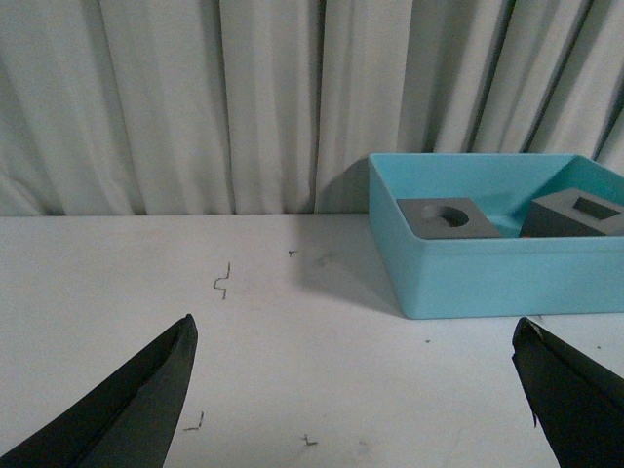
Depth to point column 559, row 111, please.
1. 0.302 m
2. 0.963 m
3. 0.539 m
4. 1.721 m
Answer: 3.
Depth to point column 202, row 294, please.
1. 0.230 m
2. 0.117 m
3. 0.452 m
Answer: 3.
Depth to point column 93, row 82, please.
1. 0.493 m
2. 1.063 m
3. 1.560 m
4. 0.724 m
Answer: 1.
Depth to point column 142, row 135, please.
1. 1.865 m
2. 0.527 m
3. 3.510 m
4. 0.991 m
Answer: 2.
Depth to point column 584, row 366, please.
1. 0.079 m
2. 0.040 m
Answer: 1.
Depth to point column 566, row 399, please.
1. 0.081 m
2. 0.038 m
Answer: 1.
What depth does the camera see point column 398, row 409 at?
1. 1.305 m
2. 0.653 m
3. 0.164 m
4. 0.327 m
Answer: 4.
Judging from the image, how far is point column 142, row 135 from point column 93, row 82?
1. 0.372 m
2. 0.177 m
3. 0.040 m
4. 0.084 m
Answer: 4.
